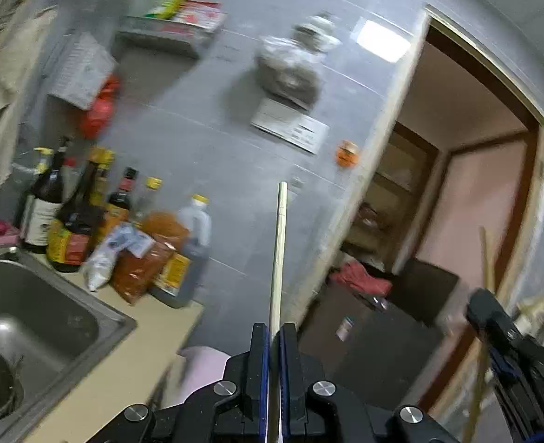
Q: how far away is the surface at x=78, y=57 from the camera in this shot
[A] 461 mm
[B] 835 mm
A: [A] 461 mm
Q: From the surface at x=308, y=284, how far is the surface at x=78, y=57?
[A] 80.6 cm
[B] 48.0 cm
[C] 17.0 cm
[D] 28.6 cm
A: [A] 80.6 cm
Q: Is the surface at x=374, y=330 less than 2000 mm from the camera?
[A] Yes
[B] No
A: [A] Yes
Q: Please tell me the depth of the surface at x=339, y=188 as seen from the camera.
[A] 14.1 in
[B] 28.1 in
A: [B] 28.1 in
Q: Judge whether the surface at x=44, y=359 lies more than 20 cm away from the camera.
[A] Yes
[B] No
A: [A] Yes
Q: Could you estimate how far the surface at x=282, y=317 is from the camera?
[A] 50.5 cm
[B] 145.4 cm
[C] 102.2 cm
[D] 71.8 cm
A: [D] 71.8 cm
